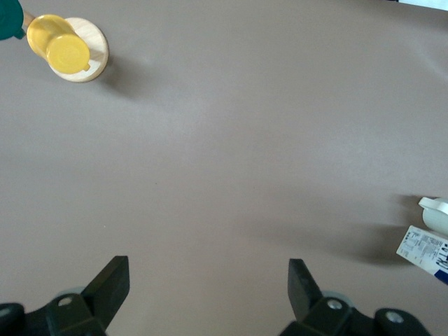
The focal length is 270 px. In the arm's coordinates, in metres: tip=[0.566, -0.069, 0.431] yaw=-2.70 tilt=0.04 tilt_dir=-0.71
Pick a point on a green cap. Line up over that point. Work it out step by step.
Green cap: pixel (15, 24)
Where the gripper would land: (224, 188)
Error right in the image ≈ -0.250 m
Error up in the image ≈ 0.242 m
Image right, in the arm's axes = (cos(yaw), sin(yaw)) = (cos(-2.70), sin(-2.70)) = (-0.904, -0.427)
Image up, in the arm's axes = (-sin(yaw), cos(yaw)) = (0.427, -0.904)
Move = error right × image right + error up × image up = -0.250 × (-0.904, -0.427) + 0.242 × (0.427, -0.904) = (0.329, -0.112) m
New position = tip + move = (0.566, -0.069) + (0.329, -0.112) = (0.895, -0.181) m
Distance to move = √(0.329² + (-0.112)²) = 0.348 m
Lined up before the move (within 0.02 m)? 0.348 ≥ 0.02, so no
